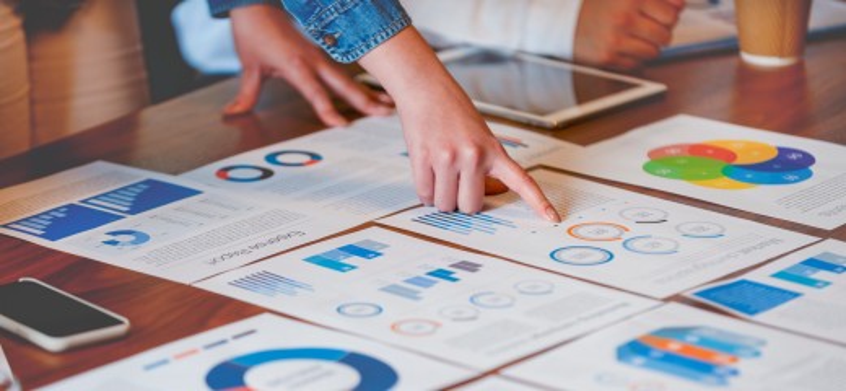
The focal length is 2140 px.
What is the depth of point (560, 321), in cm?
161.5
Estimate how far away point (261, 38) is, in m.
2.217
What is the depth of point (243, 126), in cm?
212.0
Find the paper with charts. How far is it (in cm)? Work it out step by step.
Pixel: (428, 297)
Edge pixels: (200, 284), (649, 307)
Apparent size = √((649 - 200)² + (307 - 284)²) = 450 px
Physical size ≈ 35.0 cm
Depth = focal length · physical size / apparent size = 2140 · 35.0 / 450 = 166.4 cm
